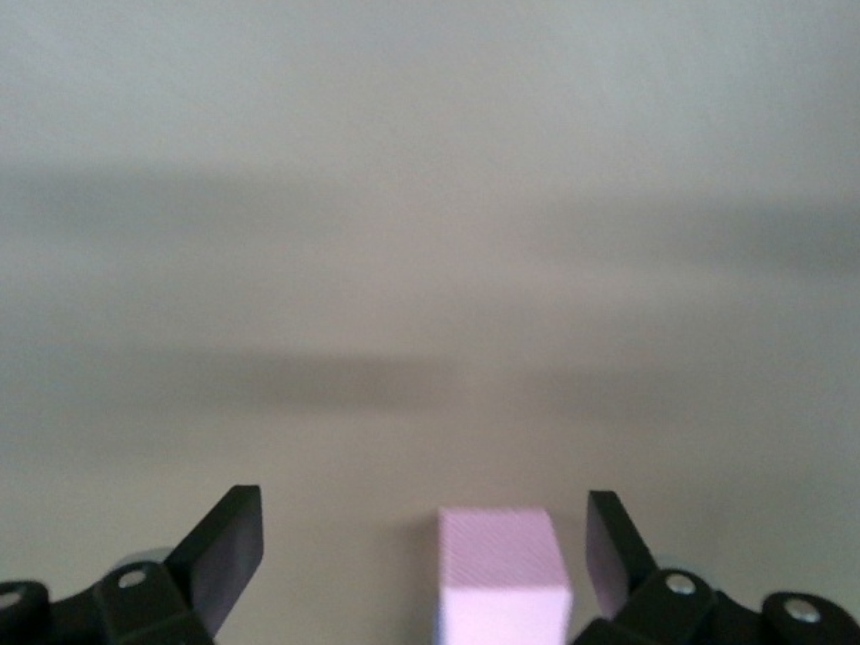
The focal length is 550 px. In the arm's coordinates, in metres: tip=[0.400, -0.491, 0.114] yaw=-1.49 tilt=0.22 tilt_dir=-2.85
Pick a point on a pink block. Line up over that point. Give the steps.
Pink block: at (504, 581)
Spot straight below the gripper: (427, 364)
Offset right in the image ≈ 0.032 m
Offset up in the image ≈ -0.089 m
Image right, in the arm's axes = (cos(yaw), sin(yaw)) = (cos(-1.49), sin(-1.49)) = (0.081, -0.997)
Image up, in the arm's axes = (-sin(yaw), cos(yaw)) = (0.997, 0.081)
Move = offset right × image right + offset up × image up = 0.032 × (0.081, -0.997) + (-0.089) × (0.997, 0.081) = (-0.086, -0.039) m
Target = tip + move = (0.400, -0.491) + (-0.086, -0.039) = (0.314, -0.530) m
Distance to move = √((-0.086)² + (-0.039)²) = 0.094 m
Already lined up (within 0.02 m)? 0.094 ≥ 0.02, so no
